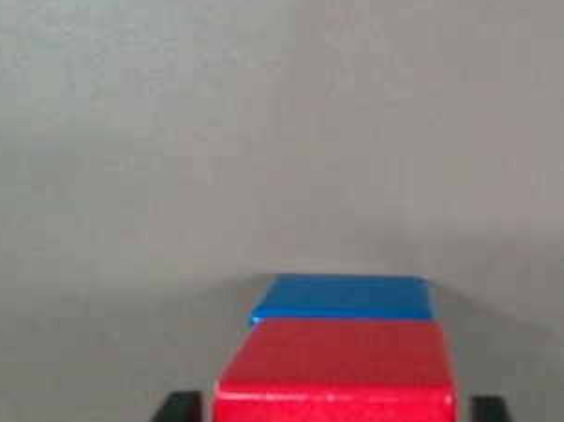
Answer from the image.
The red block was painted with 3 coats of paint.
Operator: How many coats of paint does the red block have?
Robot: The red block has 3 coats of paint.
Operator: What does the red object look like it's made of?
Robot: Smooth, slightly shiny plastic or painted material
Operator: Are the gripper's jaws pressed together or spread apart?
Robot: They are spread apart, with one dark tip on each side at the bottom of the view.
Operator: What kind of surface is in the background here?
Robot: It's a plain, smooth grey surface with nothing else on it.
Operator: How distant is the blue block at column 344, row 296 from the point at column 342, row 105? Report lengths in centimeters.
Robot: 6.2 centimeters
